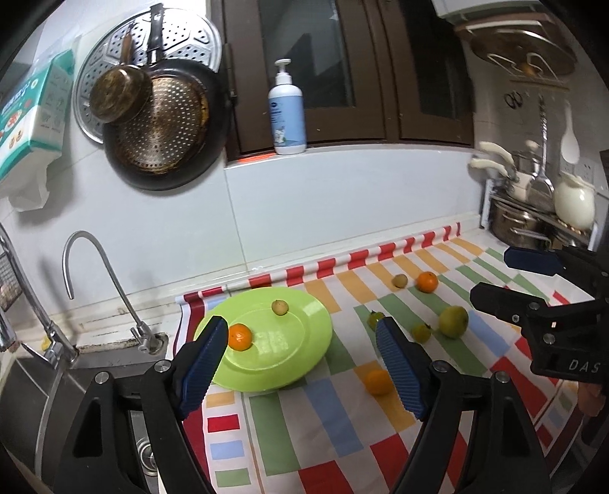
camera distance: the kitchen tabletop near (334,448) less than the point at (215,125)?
Yes.

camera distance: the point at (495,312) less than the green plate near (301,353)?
Yes.

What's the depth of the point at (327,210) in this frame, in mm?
450 millimetres.

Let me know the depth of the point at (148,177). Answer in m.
0.295 metres.

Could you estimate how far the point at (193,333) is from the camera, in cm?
37.0 centimetres.

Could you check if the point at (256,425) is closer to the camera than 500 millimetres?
Yes.

